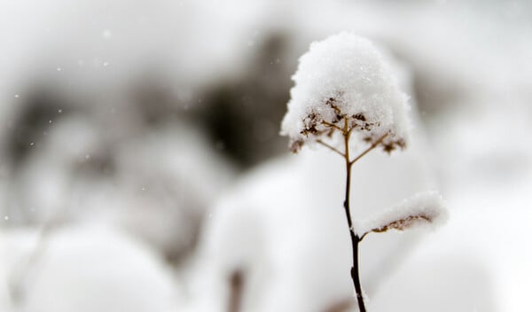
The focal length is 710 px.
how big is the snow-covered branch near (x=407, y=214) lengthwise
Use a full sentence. Taking its longest dimension, the snow-covered branch near (x=407, y=214) measures about 3.7 cm.
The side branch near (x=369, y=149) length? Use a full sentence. The overall length of the side branch near (x=369, y=149) works out to 2.1 cm.
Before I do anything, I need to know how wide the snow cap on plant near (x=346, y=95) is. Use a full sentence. The estimated width of the snow cap on plant near (x=346, y=95) is 5.0 cm.
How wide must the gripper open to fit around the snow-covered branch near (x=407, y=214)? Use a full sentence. To fit around the snow-covered branch near (x=407, y=214), the fingers should spread 1.1 cm.
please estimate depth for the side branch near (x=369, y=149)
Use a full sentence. From the viewpoint of this photo, the side branch near (x=369, y=149) is 30.6 cm away.
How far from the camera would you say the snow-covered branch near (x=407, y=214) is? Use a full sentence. From where the picture was taken, the snow-covered branch near (x=407, y=214) is about 27.9 cm away.
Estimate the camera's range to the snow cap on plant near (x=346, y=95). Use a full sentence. Seen from the camera, the snow cap on plant near (x=346, y=95) lies at a depth of 29.1 cm.
